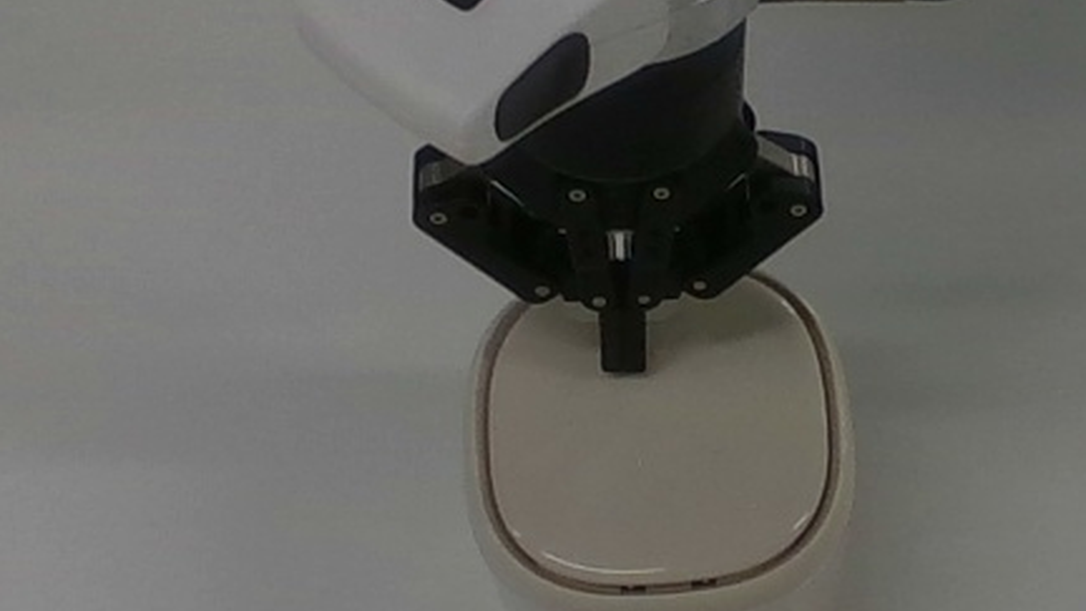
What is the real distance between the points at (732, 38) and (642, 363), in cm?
16.6
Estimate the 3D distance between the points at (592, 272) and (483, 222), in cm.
4.2
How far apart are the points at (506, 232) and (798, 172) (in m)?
0.093
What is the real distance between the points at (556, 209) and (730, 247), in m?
0.057
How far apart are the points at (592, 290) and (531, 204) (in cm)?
4.4
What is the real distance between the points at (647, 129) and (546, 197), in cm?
7.0
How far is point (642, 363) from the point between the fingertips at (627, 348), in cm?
1.3
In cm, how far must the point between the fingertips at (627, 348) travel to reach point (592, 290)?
5.2
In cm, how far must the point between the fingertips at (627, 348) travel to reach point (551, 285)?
5.8
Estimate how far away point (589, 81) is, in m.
0.578
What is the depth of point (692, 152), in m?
0.639
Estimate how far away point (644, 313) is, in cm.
73.9
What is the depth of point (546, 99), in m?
0.570
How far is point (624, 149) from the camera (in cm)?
62.7
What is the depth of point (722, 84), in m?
0.629
